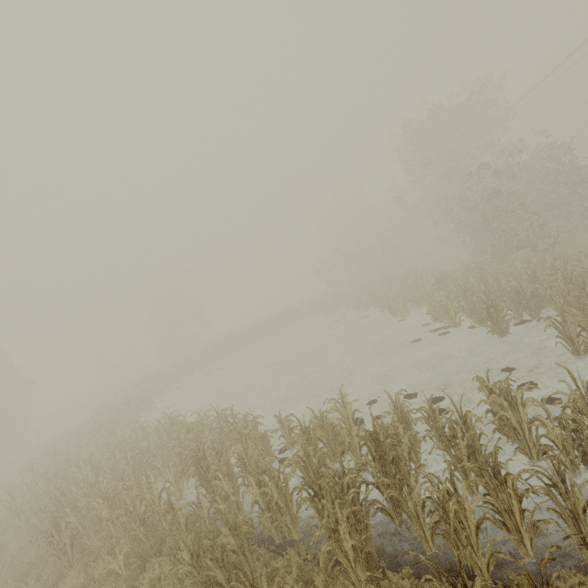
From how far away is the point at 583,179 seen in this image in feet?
57.1

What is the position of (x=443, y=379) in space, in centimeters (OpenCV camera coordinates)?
(547, 315, 1077)

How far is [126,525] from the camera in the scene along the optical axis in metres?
8.18

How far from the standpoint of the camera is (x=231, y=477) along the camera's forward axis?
790cm

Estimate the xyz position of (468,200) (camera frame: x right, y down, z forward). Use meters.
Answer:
(10.59, -5.67, 17.88)

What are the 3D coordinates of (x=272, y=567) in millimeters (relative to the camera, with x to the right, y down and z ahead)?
(-419, 5309, 5711)

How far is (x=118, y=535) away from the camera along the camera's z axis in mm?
7582

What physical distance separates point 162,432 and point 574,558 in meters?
13.1

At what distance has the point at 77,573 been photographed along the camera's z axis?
7387 mm

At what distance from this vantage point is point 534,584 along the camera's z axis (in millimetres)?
2820

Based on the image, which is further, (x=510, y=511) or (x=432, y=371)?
(x=432, y=371)

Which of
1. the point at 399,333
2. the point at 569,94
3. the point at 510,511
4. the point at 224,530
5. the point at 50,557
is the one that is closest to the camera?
the point at 510,511

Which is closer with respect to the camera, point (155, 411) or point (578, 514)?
point (578, 514)

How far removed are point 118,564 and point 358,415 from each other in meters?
7.74

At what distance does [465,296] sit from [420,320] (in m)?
4.48

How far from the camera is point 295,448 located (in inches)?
388

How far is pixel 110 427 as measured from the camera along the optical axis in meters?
16.0

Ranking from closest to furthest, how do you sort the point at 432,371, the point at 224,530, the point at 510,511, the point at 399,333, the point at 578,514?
the point at 578,514 → the point at 510,511 → the point at 224,530 → the point at 432,371 → the point at 399,333

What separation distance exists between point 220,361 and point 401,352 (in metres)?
22.3

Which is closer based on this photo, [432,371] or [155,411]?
[432,371]
